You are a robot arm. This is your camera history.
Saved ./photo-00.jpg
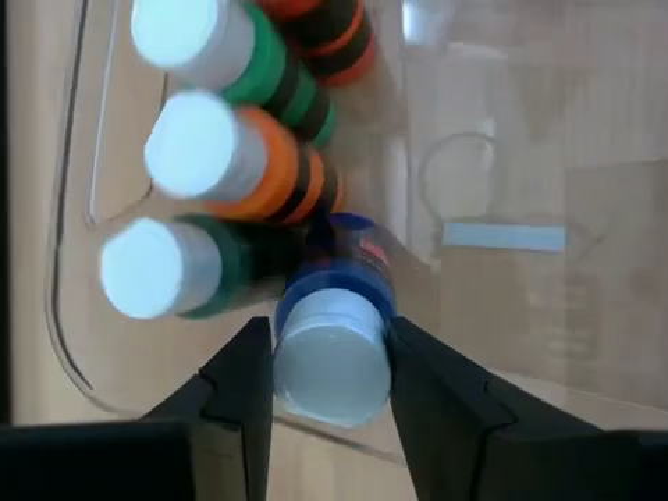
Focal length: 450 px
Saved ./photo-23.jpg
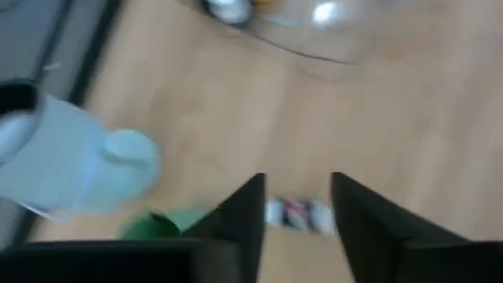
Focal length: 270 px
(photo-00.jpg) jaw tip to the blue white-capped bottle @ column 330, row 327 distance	2.1 centimetres
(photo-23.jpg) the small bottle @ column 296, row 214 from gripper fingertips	24.0 centimetres
